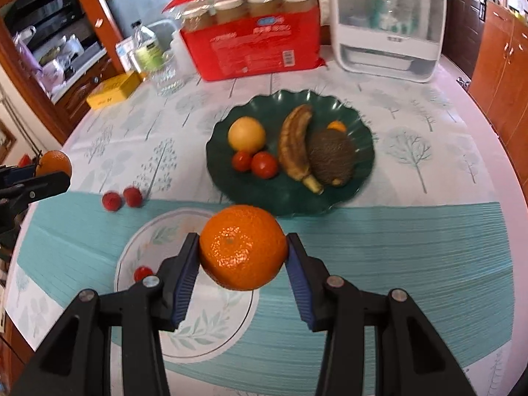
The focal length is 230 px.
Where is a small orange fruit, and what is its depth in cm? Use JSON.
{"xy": [244, 247], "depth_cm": 10.0}
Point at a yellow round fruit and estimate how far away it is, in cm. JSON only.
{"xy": [246, 136], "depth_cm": 30.2}
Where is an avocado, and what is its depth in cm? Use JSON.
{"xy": [330, 149], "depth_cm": 24.4}
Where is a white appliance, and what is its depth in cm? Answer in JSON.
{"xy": [375, 43], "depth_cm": 32.4}
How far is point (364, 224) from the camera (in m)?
0.24
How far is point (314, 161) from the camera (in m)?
0.26
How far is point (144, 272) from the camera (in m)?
0.24
